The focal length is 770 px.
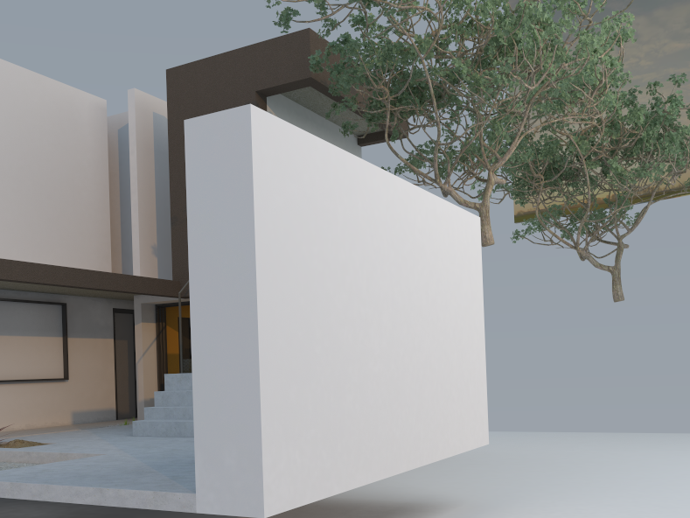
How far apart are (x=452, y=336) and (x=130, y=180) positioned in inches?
326

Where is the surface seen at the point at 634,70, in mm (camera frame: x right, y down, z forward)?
(7487, -4819, 21140)

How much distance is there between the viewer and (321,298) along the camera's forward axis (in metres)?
5.04

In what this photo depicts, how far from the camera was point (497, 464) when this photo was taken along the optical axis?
11139mm

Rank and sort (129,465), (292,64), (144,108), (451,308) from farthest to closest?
1. (144,108)
2. (292,64)
3. (451,308)
4. (129,465)

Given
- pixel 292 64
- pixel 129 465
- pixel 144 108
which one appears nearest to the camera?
pixel 129 465

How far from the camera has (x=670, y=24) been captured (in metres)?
20.7

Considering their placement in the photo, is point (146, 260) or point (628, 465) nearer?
point (628, 465)

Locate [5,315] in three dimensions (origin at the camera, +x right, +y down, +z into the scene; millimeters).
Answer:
(-5235, 857, 11698)

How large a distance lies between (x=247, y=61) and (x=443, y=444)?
764 centimetres

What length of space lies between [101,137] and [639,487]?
10.6 metres

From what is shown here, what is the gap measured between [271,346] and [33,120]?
9.89 metres

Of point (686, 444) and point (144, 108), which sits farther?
point (144, 108)

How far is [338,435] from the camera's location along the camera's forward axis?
5.07 m

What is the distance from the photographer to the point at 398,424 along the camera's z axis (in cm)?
593

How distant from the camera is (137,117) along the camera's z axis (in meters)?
13.8

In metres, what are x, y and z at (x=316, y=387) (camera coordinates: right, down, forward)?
(-0.18, 0.81, 4.87)

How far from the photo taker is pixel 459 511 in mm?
7561

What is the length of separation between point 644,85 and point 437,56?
42.9 feet

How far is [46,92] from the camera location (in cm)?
1307

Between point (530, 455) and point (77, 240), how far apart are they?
8370 millimetres

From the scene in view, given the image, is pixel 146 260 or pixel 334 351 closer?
pixel 334 351

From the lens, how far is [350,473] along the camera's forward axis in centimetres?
516
